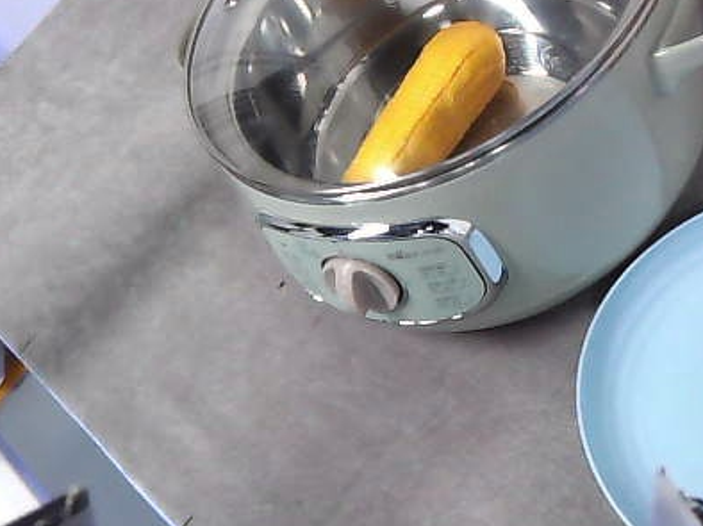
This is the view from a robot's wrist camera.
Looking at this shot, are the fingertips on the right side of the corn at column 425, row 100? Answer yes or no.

No

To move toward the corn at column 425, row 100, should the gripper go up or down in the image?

Up

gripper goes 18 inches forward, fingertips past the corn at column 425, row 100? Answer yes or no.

Yes

